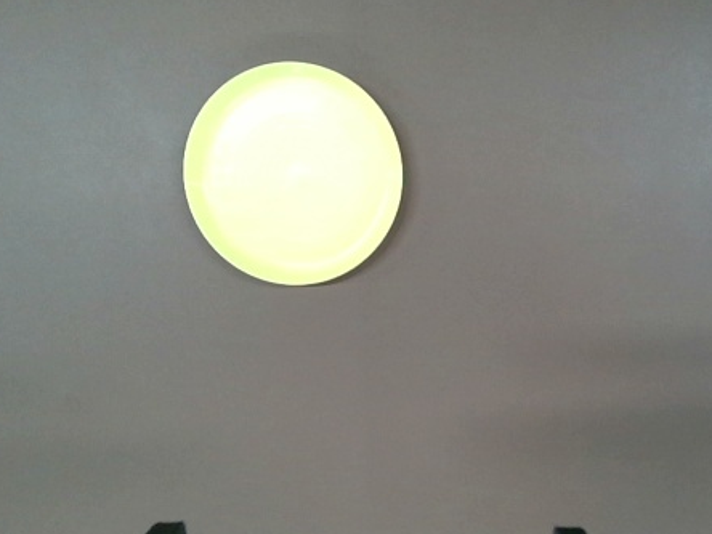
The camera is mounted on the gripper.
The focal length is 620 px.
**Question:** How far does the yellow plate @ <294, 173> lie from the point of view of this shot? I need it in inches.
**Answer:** 21.5

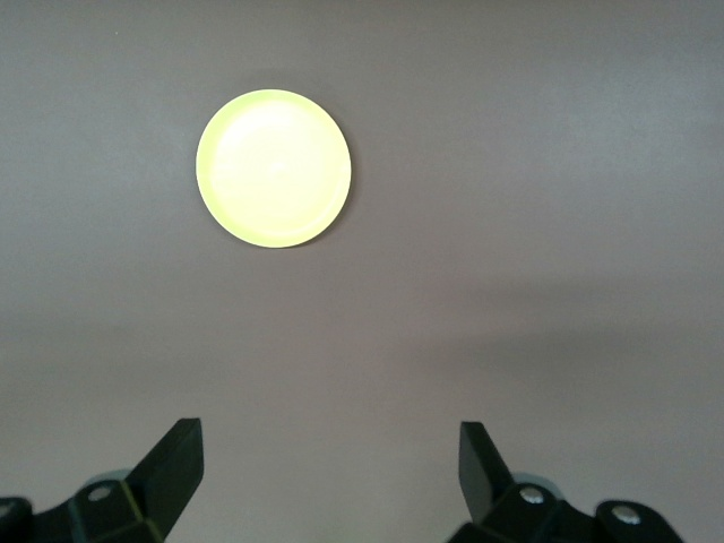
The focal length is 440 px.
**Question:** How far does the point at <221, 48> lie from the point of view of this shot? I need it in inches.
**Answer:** 20.2

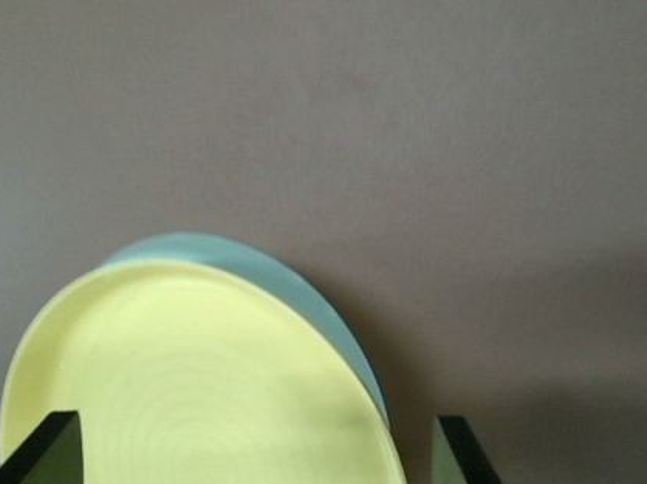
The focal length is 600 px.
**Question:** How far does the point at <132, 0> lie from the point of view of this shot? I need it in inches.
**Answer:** 10.2

